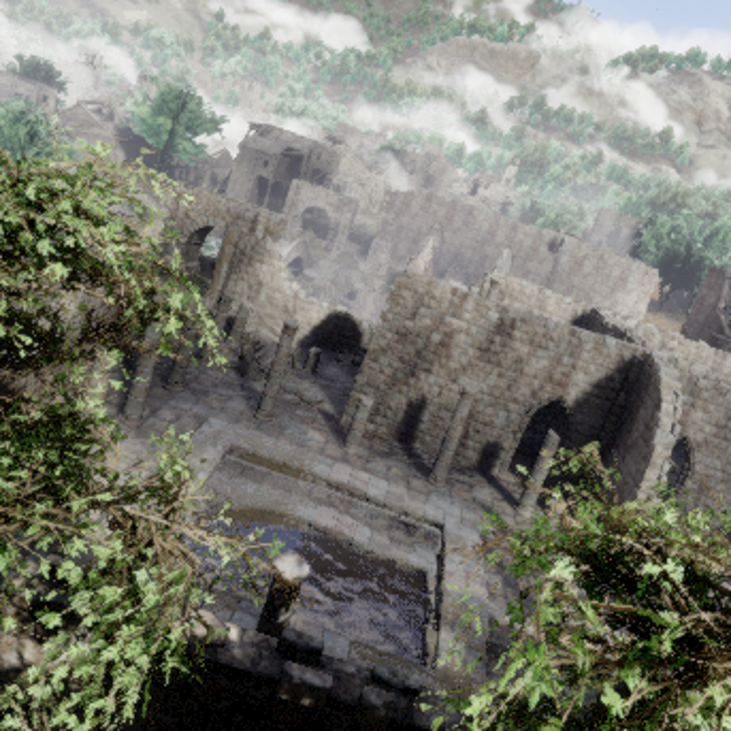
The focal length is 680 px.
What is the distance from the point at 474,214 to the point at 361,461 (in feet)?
174

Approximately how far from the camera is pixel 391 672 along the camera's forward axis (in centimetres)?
914

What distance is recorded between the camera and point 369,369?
91.1ft

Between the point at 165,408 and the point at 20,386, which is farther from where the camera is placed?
the point at 165,408

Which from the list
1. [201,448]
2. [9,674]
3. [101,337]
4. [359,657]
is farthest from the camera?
[201,448]

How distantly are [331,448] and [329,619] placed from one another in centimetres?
899

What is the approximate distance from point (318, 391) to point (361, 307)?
3587 centimetres

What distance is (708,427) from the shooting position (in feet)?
88.2

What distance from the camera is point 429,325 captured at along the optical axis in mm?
27247

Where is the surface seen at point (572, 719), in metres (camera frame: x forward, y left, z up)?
(4.81, -1.43, -2.42)

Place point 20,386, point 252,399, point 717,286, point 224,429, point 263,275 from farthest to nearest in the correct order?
1. point 717,286
2. point 263,275
3. point 252,399
4. point 224,429
5. point 20,386

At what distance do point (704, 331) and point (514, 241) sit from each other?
30437 millimetres

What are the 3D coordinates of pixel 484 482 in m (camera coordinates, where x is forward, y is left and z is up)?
(27.56, -4.83, -4.64)

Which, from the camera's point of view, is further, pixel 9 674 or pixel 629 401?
pixel 629 401

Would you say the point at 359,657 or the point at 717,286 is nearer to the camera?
the point at 359,657

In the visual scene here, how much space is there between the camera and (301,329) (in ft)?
123

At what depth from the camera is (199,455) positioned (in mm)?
21881

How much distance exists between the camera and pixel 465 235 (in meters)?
74.2

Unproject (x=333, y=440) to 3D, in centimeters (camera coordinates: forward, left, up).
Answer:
(2663, 118, -280)

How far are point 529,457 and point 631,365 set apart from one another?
6878 millimetres

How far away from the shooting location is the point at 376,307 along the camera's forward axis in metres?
67.3

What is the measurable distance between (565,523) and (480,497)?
21.2 meters

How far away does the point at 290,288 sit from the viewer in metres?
37.5
